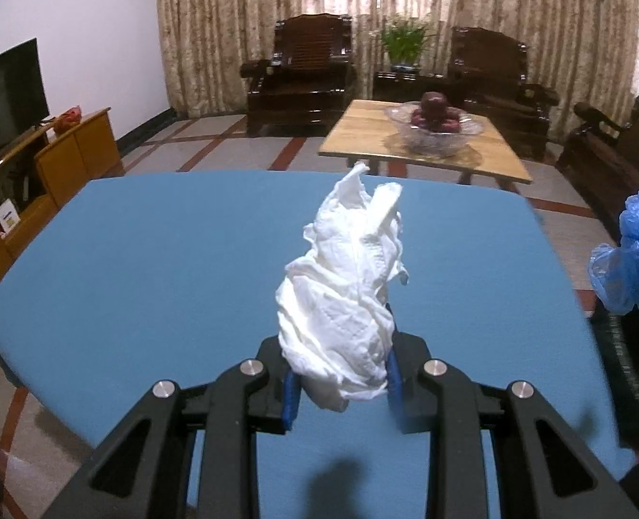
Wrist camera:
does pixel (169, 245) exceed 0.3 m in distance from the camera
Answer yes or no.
yes
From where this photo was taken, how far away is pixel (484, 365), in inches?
Roughly 11.1 in from the viewpoint.
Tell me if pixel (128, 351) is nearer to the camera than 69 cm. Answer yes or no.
yes
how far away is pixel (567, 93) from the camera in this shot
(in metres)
I'd estimate 1.839 m.
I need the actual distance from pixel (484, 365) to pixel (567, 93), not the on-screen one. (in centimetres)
About 337.0 cm apart.
